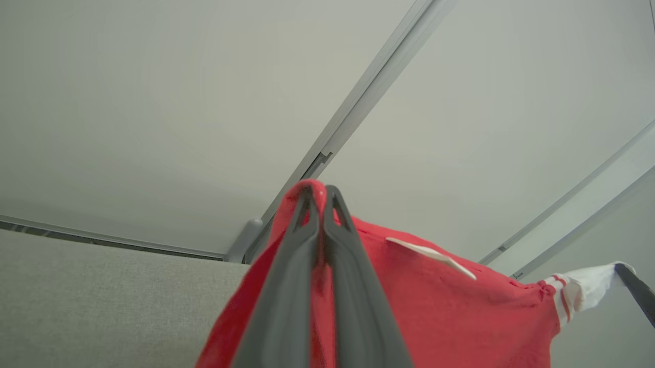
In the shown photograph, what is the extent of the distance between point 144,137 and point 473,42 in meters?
0.701

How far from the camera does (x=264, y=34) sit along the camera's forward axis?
426 mm

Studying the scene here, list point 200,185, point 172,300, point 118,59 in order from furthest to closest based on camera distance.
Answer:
point 200,185 → point 118,59 → point 172,300

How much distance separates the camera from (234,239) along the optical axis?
2.216 feet

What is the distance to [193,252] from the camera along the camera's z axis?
66.8 centimetres

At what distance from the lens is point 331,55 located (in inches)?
18.68

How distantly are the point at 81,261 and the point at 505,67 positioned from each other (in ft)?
2.786

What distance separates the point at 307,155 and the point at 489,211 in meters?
0.733

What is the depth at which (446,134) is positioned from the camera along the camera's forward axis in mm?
659

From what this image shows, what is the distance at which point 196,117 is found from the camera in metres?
0.477

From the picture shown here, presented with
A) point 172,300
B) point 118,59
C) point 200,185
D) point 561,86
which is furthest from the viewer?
point 561,86

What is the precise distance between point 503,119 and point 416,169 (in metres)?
0.267

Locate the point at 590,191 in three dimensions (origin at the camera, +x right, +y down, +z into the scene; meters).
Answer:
(0.943, 0.059, 0.861)

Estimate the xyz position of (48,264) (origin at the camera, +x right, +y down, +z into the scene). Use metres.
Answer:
(-0.301, 0.096, 0.253)

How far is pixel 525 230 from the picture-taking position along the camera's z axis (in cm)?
100.0

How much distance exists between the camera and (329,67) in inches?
19.16

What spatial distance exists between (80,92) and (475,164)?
933 millimetres

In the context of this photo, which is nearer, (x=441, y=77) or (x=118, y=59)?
(x=118, y=59)

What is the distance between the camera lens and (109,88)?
41.2 cm

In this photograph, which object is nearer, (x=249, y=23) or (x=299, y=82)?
(x=249, y=23)

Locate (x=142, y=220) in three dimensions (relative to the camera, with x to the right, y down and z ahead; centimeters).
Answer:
(-42.7, 10.4, 56.8)

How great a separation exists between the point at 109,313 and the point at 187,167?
0.330 meters

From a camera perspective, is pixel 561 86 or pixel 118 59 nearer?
pixel 118 59
